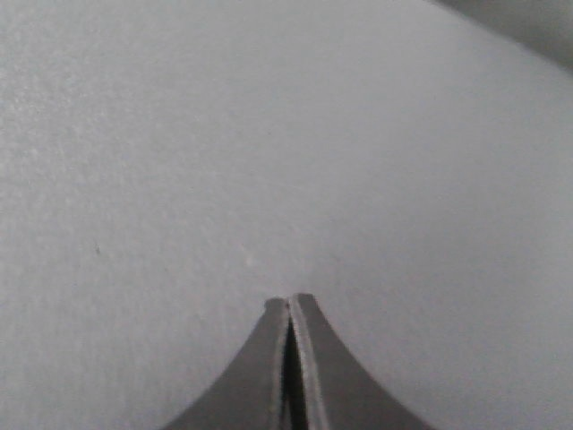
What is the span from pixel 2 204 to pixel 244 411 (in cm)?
9.0

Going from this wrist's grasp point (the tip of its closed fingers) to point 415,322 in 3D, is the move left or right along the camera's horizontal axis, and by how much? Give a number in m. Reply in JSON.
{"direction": "right", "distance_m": 0.043}

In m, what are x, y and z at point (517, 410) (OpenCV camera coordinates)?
(0.077, 0.069, 0.149)

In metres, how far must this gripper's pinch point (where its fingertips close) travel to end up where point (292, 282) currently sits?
0.023

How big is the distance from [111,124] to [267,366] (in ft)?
0.329

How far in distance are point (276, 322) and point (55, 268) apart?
0.060 metres

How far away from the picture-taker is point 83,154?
0.133 metres

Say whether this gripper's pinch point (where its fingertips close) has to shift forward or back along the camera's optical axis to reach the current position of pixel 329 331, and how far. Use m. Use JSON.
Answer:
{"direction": "back", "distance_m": 0.024}

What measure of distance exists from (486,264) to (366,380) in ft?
0.424

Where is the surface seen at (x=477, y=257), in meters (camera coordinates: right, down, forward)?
(0.079, 0.022, 0.185)

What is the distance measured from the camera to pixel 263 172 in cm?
16.0

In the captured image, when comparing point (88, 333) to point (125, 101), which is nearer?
point (88, 333)

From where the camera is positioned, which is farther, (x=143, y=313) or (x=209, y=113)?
(x=209, y=113)

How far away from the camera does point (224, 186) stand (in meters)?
0.148

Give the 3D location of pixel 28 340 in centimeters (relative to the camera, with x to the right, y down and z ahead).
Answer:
(-6.0, 3.1, 10.2)

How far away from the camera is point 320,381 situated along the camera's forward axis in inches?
2.93

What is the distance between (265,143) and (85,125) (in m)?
0.062

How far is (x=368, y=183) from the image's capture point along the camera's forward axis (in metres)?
0.181

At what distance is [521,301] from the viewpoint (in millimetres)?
181

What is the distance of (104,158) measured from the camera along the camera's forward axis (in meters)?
0.135

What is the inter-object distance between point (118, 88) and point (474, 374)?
15.7cm

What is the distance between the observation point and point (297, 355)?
8.8 centimetres

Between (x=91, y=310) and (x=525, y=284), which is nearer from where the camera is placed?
(x=91, y=310)

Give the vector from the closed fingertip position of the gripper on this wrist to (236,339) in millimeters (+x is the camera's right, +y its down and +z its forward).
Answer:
(-15, 5, 4)

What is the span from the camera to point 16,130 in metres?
0.129
